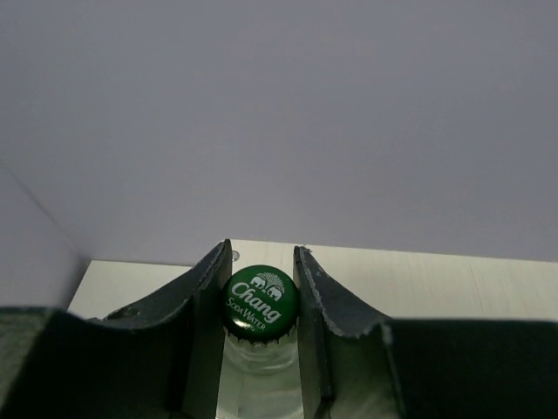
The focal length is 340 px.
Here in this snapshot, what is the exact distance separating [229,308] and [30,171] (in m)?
0.590

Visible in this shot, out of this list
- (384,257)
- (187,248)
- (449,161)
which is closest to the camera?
(384,257)

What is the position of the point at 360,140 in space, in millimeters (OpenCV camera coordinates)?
(106, -92, 438)

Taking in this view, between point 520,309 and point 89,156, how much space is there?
0.547m

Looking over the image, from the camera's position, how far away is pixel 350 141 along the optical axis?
0.440 meters

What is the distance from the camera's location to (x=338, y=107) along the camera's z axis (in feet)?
1.324

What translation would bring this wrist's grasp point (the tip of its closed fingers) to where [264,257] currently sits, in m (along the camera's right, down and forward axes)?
(0.001, -0.001, -0.025)

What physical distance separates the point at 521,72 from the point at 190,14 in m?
0.346

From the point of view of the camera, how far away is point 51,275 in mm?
635

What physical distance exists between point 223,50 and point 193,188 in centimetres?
22.8

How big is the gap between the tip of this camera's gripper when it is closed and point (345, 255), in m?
0.189

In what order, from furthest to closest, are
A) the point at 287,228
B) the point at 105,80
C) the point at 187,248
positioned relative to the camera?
1. the point at 187,248
2. the point at 287,228
3. the point at 105,80

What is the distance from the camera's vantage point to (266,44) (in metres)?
0.350

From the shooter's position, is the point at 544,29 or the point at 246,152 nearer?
the point at 544,29

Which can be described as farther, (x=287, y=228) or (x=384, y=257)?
(x=287, y=228)

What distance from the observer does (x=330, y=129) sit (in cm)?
42.8

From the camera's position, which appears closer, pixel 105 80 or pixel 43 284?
pixel 105 80

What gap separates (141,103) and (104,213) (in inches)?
10.41

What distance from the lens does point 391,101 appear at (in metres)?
0.392

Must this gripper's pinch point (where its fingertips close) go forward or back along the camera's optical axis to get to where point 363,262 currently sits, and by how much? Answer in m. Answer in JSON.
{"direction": "forward", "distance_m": 0.168}

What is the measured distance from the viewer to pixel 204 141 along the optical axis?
45.6cm

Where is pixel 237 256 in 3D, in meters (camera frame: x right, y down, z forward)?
(-0.037, 0.041, 0.318)

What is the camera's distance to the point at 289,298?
0.284ft

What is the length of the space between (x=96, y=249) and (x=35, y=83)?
380 mm

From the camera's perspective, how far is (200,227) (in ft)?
1.990

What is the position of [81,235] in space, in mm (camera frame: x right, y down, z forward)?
(-382, 46, 658)

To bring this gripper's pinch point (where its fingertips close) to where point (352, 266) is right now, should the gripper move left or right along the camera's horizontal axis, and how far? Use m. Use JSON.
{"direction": "right", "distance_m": 0.075}
